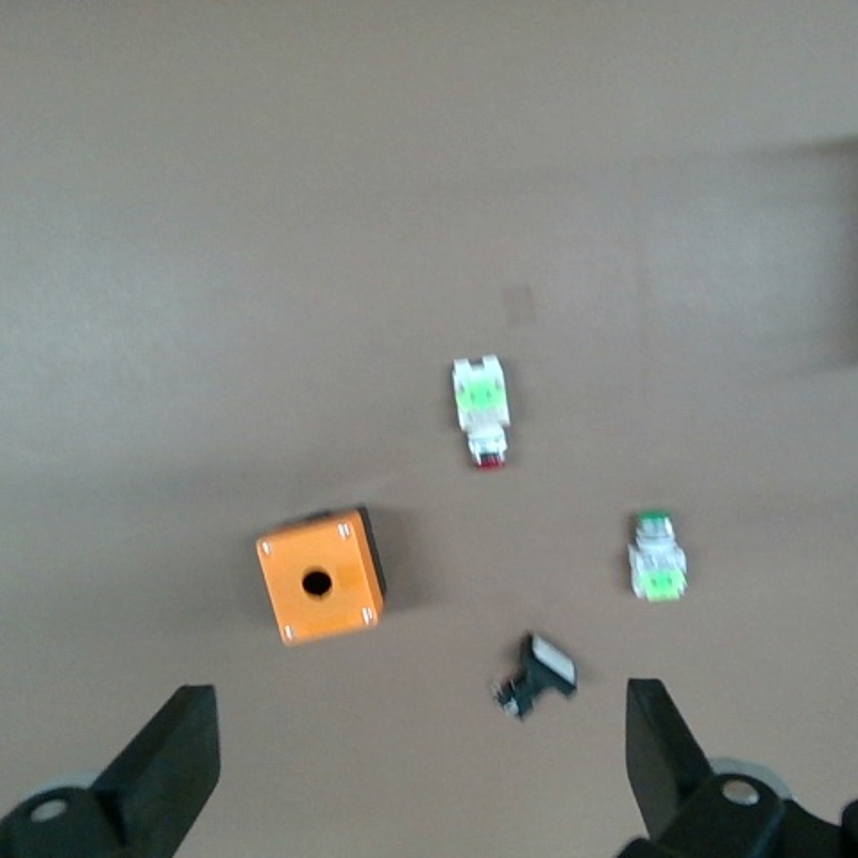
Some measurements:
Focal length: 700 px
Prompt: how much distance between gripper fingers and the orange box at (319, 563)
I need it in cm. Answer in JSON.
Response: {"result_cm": 34.1}

